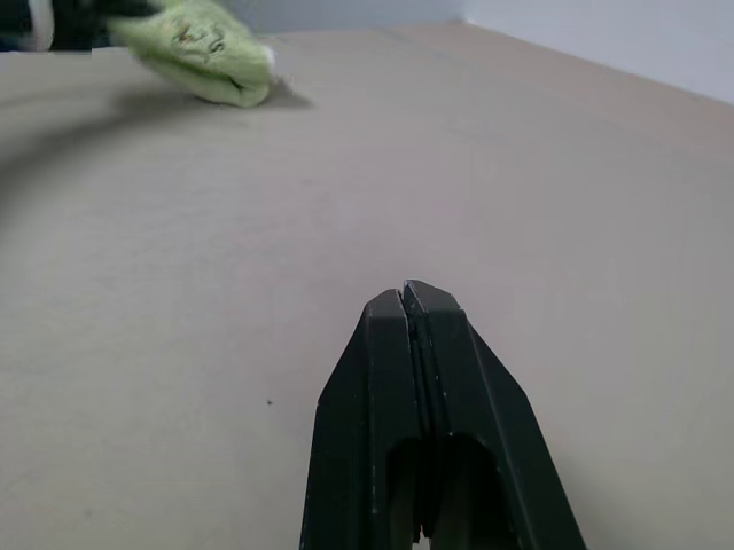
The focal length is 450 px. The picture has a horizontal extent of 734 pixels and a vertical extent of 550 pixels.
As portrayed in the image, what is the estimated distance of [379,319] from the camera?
0.08 m

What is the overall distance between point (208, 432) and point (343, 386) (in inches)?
4.45

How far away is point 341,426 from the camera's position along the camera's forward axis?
0.202 ft

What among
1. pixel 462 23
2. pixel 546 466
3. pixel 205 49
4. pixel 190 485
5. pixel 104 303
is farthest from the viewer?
pixel 462 23

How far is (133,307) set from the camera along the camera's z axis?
211mm

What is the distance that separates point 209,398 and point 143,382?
31mm

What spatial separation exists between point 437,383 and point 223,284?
0.562ft

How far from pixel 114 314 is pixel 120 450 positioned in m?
0.07

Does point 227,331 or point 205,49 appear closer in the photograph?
point 227,331

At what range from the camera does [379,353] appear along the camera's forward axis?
6.9 centimetres

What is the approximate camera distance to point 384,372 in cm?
6.6

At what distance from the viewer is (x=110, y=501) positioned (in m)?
0.14

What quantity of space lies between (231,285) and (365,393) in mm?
165

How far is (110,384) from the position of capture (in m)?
0.18

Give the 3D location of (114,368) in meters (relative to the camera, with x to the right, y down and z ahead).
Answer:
(-0.102, 0.039, 0.186)

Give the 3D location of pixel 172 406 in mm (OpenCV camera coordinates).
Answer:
(-71, 50, 170)

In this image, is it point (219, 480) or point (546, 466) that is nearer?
point (546, 466)

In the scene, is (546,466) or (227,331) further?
(227,331)

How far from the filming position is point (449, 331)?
7.2cm

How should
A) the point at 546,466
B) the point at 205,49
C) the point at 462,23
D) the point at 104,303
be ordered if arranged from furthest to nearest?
the point at 462,23
the point at 205,49
the point at 104,303
the point at 546,466

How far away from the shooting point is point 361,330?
7.7cm

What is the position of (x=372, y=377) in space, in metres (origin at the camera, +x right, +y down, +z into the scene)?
(0.002, 0.015, 0.066)
